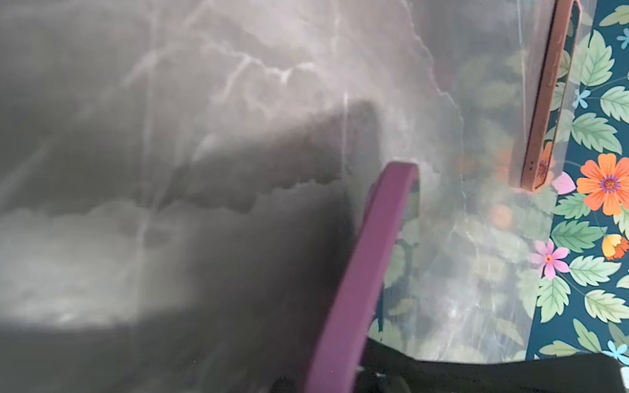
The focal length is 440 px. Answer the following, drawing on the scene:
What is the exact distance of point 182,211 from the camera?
0.074 metres

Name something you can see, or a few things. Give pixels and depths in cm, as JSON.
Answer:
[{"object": "purple phone case", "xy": [371, 274], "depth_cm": 8.7}]

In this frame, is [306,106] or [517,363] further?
[517,363]

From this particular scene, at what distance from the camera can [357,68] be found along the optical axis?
0.353 feet

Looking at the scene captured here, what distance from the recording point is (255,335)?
0.322ft

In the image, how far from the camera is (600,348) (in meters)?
0.681

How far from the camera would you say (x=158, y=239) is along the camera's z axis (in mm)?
72

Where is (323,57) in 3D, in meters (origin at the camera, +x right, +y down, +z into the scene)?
(0.002, -0.029, 0.095)

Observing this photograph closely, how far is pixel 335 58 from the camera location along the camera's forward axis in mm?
99

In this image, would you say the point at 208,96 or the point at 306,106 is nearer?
the point at 208,96

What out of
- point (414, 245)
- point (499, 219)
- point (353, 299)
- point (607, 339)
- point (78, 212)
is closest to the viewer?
point (78, 212)

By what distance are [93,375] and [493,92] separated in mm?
211

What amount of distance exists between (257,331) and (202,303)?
0.063 ft

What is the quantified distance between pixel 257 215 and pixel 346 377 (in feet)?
0.108

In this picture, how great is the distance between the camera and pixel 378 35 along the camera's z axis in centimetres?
11.2

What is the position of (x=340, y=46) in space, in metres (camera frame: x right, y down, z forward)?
(0.006, -0.033, 0.099)

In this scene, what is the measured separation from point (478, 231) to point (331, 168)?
17.6 cm

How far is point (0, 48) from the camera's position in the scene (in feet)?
0.161
